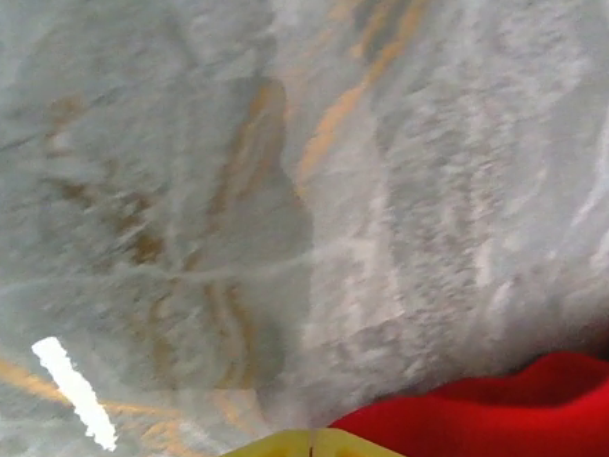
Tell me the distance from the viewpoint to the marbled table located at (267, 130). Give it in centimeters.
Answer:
7.8 cm
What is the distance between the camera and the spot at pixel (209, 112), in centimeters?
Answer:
7.4 cm
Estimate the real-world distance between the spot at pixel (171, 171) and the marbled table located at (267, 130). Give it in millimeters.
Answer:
15 mm
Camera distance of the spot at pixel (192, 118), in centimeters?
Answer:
7.4 cm
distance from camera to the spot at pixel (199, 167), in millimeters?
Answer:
77 mm
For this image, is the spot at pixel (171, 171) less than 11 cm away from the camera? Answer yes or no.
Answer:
yes
